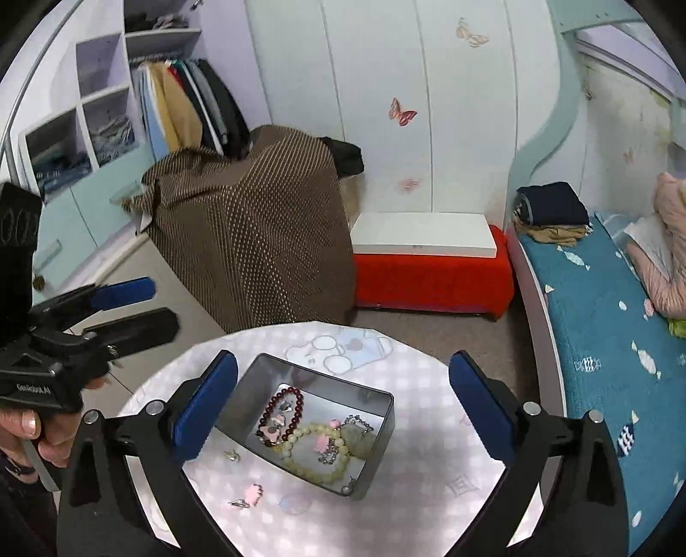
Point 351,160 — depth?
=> 1014 millimetres
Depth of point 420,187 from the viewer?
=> 1154 millimetres
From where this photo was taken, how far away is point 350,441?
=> 223 millimetres
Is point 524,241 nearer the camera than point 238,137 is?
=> yes
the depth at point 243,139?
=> 1050 millimetres
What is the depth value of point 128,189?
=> 661 millimetres
